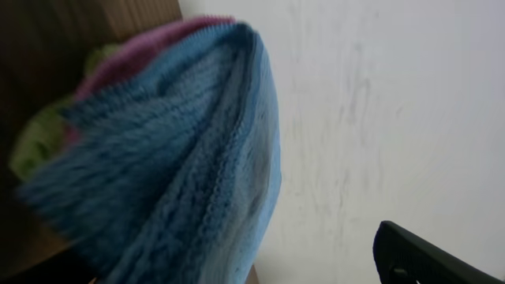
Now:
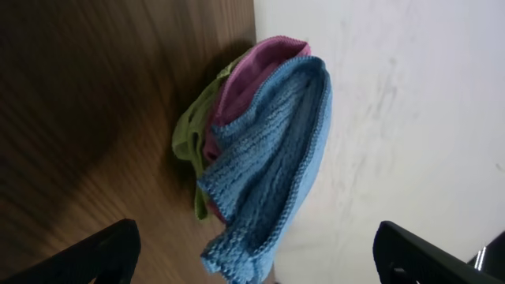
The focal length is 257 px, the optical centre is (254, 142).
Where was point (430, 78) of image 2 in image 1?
[406, 63]
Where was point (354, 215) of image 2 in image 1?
[349, 244]
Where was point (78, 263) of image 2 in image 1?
on the gripper
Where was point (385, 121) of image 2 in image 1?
[363, 124]
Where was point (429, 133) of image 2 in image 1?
[418, 133]
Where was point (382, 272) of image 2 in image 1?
on the gripper
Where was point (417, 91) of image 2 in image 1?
[394, 81]
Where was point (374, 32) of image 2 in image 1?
[329, 15]
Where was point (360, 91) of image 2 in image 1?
[326, 90]
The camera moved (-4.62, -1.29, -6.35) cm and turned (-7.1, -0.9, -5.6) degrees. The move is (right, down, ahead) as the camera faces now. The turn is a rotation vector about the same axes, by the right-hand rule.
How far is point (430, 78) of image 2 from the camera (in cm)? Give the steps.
Same point in image 1: (406, 63)
Lens distortion: small
Without the rotation = (406, 63) rotated by (7.1, 0.9, 5.6) degrees = (427, 42)
Disparity in y = 42 − 78 = -36 px
Pixels from centre = 42 − 142 = -100 px
Depth = (focal length × move down − pixels from centre × move ahead) ÷ disparity = (257 × (-1.29) − (-100) × (-6.35)) ÷ (-36) = (-331.53 − 635) ÷ (-36) = -966.53 ÷ (-36) = 26.8 cm
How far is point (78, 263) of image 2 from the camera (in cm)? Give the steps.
Same point in image 1: it moves with the camera, so can't triangulate
Depth by eye ≈ 6.5 cm
